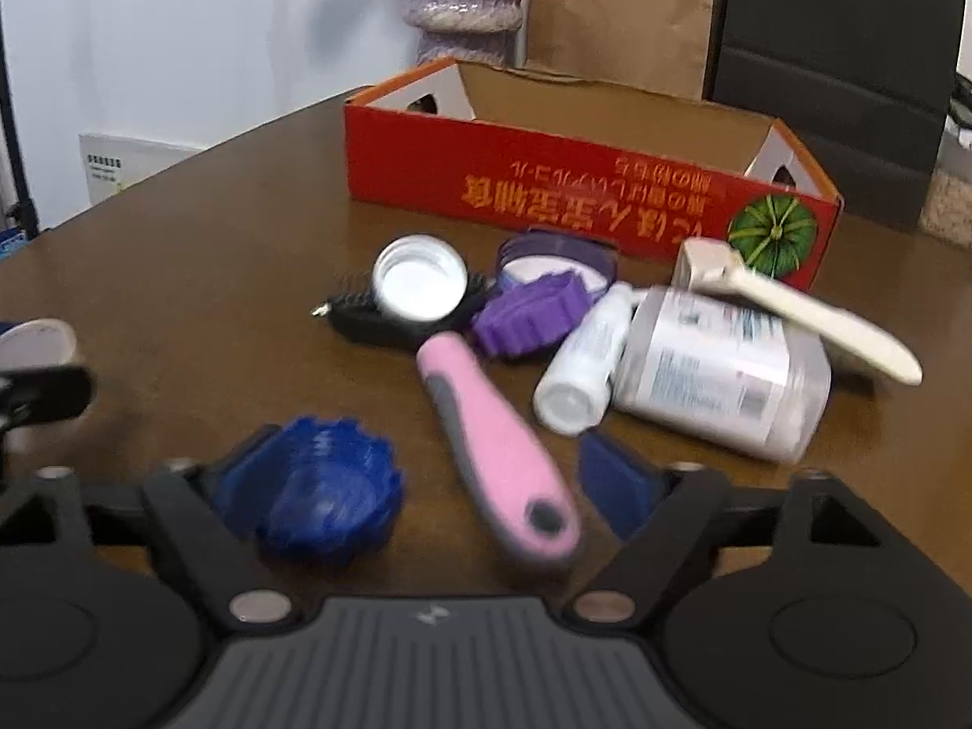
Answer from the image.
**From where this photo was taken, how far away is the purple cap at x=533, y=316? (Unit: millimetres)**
Roughly 237 millimetres.

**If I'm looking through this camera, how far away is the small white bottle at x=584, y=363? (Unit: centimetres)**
Roughly 22 centimetres.

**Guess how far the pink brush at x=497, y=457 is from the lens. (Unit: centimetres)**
Roughly 19 centimetres.

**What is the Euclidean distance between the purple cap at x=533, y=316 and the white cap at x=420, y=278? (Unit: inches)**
Roughly 2 inches.

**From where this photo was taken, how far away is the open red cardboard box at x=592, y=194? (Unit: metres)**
Roughly 0.34 metres.

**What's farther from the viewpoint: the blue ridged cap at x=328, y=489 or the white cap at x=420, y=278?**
The white cap.

